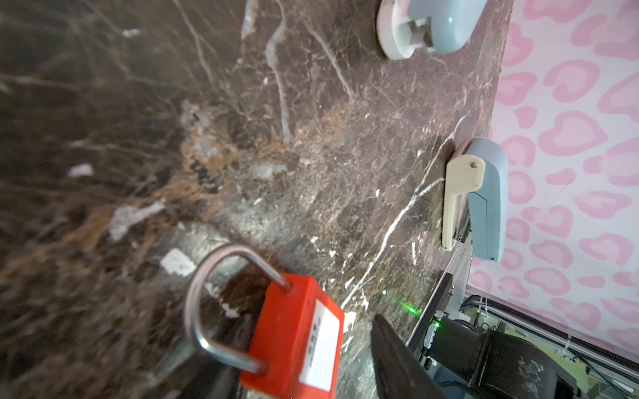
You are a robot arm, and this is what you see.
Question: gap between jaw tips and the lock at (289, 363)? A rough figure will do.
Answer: The gap is 2 centimetres.

